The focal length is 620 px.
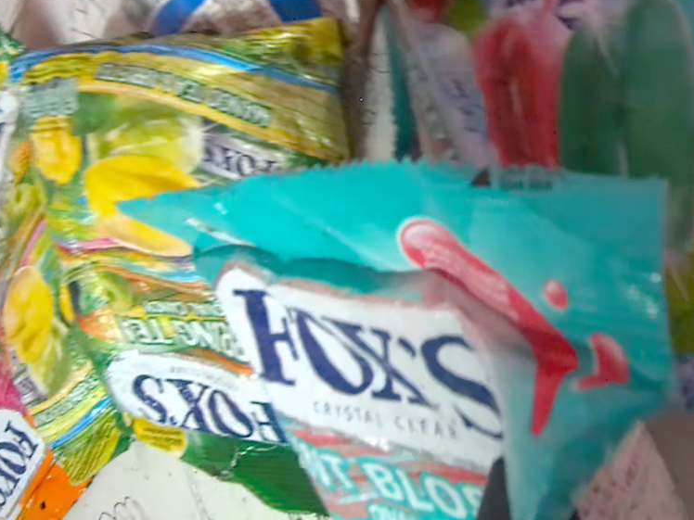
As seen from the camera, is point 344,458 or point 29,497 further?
point 29,497

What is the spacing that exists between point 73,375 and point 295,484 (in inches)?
4.71

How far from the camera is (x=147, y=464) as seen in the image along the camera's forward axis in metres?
0.352

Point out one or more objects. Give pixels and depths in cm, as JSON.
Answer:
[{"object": "teal packet", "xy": [418, 345], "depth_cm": 9.0}]

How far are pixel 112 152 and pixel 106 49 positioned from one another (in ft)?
0.109

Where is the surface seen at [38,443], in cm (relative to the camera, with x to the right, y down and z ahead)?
(-14.5, 8.0, 39.2)

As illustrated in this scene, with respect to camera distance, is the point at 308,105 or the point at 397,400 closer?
the point at 397,400

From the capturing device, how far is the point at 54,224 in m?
0.257

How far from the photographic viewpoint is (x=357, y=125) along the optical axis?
0.685 ft

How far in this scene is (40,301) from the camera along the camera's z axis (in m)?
0.309

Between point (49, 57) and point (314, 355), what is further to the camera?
point (49, 57)

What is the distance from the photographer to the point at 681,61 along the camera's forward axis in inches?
3.99

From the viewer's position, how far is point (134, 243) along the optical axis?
23.2 cm

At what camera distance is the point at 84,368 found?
1.021 ft

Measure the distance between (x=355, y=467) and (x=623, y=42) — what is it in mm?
84

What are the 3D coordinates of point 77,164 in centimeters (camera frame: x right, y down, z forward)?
(-8.3, -3.2, 23.4)

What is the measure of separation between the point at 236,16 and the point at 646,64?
150 millimetres

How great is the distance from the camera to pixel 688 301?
0.115 meters
